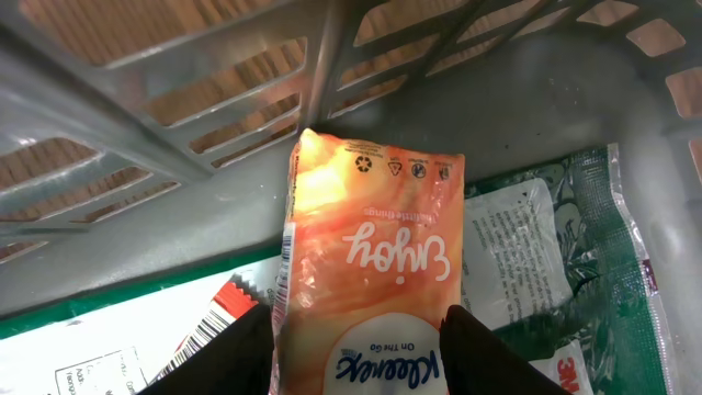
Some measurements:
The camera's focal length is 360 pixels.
Operator: What is the projected distance from the fingertips to the orange Kleenex tissue pack at 369,252 along the approach direction?
Robot: The forward offset of the orange Kleenex tissue pack at 369,252 from the gripper's fingertips along the gripper's pointing direction is 5 millimeters.
Operator: What is the projected distance from the fingertips to the green packet at 599,263 along the approach direction?
Robot: The forward offset of the green packet at 599,263 from the gripper's fingertips along the gripper's pointing direction is 54 millimeters.
Operator: How far left or right of the fingertips is the white barcoded pack at 99,346?
Robot: The TCP must translate sideways to align with the white barcoded pack at 99,346, by 74 millimeters to the left.
Operator: How far vertically does the white barcoded pack at 99,346 sit from the gripper's forward line, in the gripper's own frame?
Robot: In the wrist view, the vertical jog that puts the tool tip in line with the white barcoded pack at 99,346 is 13 millimeters down.
Operator: Going by the picture from the wrist, should the gripper shift up or shift down to point at the orange Kleenex tissue pack at 369,252?
Robot: To face the orange Kleenex tissue pack at 369,252 head-on, the arm should shift in its camera frame up.
Operator: Is the green packet at 599,263 leftward or rightward of the gripper?
Robot: For alignment with the green packet at 599,263, the direction of travel is right.
